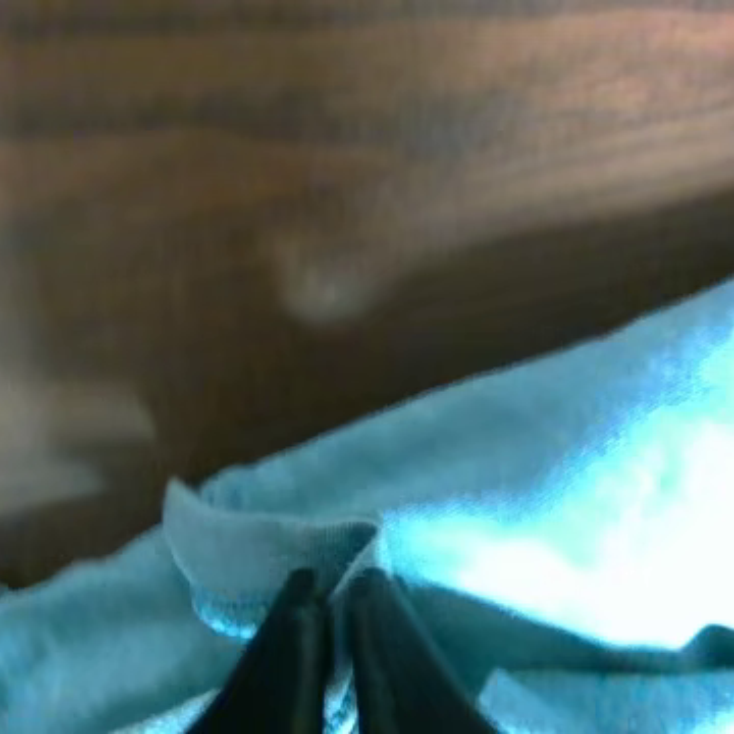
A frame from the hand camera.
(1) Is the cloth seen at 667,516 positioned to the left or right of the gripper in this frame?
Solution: right
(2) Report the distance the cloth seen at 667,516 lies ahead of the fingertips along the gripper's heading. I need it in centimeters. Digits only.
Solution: 1.0
